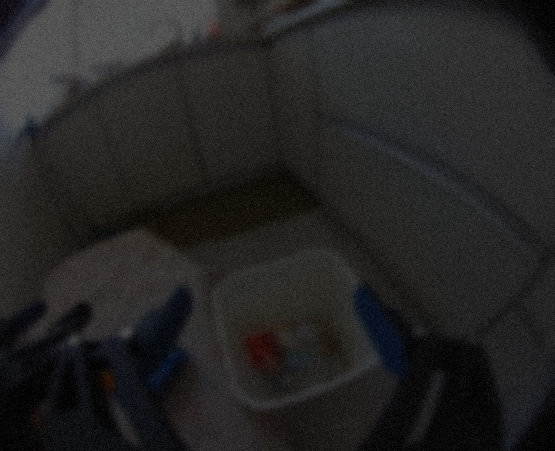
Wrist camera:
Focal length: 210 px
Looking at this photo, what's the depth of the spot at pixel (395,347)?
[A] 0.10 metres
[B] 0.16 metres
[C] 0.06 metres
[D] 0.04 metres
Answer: C
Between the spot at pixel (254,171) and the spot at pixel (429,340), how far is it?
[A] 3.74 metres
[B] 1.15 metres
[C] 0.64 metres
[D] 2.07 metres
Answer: B
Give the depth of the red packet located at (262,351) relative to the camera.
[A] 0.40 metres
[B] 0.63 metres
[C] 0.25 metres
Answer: A
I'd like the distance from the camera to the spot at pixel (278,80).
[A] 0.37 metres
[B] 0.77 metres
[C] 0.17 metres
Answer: B
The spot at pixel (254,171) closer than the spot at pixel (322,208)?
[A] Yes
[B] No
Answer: B
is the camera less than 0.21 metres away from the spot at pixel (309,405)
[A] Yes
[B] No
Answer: B
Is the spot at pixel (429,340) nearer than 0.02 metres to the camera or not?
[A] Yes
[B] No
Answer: B
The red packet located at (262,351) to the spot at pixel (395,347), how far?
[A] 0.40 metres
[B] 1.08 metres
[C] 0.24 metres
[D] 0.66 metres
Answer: A
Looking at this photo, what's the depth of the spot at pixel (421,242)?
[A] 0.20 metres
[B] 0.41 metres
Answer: B
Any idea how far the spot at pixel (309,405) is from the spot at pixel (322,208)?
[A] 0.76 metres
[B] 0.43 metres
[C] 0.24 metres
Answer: A
